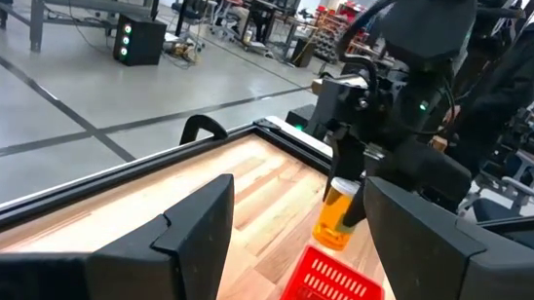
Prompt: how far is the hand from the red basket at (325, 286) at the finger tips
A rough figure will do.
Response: around 0.37 m

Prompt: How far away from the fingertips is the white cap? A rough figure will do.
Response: around 0.23 m

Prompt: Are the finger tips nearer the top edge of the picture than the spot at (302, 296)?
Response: yes

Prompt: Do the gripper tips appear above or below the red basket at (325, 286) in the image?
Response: above

